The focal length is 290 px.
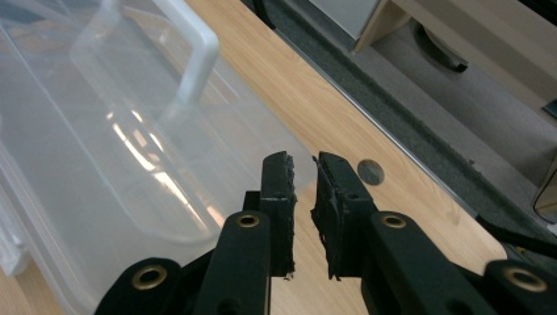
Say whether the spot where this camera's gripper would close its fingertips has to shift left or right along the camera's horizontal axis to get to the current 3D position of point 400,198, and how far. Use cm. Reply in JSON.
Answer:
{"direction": "right", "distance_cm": 19.0}

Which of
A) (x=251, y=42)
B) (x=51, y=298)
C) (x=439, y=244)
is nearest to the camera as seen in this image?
(x=51, y=298)

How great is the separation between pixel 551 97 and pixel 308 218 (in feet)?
4.02

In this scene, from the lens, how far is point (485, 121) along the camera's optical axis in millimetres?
1514

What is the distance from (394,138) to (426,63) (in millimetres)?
636

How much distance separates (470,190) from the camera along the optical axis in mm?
1282

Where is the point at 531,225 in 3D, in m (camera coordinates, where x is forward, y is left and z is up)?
(1.263, -1.128, -0.303)

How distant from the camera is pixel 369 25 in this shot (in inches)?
55.57

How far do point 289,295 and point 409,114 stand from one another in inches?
50.71

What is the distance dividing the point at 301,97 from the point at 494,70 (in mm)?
1069

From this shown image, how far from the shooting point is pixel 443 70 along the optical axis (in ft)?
5.38

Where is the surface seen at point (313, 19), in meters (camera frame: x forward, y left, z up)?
(1.574, -0.195, 0.766)

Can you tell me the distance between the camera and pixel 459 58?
162.5 centimetres

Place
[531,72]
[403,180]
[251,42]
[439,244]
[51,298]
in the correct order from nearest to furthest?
[51,298]
[439,244]
[403,180]
[251,42]
[531,72]

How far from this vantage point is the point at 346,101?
541 millimetres

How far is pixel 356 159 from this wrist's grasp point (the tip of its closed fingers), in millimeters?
390

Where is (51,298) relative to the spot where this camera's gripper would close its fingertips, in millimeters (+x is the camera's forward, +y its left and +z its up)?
(193, 252, -146)

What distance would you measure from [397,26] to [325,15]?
50.4 centimetres

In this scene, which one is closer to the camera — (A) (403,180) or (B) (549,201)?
(A) (403,180)

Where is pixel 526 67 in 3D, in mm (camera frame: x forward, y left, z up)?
(1075, -941, 341)

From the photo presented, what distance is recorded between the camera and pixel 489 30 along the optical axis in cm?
109.1

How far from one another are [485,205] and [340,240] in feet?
4.96

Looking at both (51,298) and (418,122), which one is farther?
(418,122)

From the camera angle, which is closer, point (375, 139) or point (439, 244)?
point (439, 244)

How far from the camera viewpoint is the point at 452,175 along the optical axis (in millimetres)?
1298

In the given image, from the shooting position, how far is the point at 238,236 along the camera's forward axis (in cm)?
6.5

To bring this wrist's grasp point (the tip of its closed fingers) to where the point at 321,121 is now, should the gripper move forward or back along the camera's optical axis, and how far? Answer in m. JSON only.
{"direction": "forward", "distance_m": 0.392}
